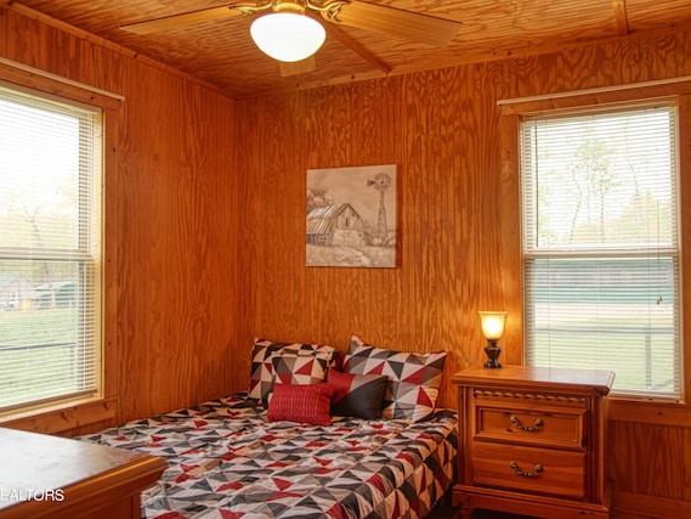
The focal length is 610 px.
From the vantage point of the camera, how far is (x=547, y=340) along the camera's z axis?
131 inches

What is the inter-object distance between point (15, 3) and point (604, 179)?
2987 millimetres

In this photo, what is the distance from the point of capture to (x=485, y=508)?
294 cm

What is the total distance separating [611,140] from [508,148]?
53cm

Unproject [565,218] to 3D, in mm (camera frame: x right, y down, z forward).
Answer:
(1193, -224, 3316)

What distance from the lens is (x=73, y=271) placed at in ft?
9.99

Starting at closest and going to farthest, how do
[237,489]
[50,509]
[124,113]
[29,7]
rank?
[50,509], [237,489], [29,7], [124,113]

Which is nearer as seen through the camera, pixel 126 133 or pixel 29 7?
pixel 29 7

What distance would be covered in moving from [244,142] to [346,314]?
4.55 ft

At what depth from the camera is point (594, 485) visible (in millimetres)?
2703

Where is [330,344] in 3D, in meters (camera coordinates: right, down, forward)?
(-0.09, 0.54, 3.87)

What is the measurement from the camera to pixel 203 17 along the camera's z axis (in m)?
2.21

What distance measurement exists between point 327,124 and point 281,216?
677 mm

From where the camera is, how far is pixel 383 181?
373 centimetres

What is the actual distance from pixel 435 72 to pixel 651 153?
128 centimetres

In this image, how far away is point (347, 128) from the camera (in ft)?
12.7

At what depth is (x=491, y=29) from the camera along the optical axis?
10.2 ft

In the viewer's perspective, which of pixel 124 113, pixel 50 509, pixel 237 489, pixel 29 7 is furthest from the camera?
pixel 124 113

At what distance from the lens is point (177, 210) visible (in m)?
3.69

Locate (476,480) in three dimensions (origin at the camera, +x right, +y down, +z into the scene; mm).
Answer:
(629, 1061, 2930)

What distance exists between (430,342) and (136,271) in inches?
68.0

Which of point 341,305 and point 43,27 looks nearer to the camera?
point 43,27
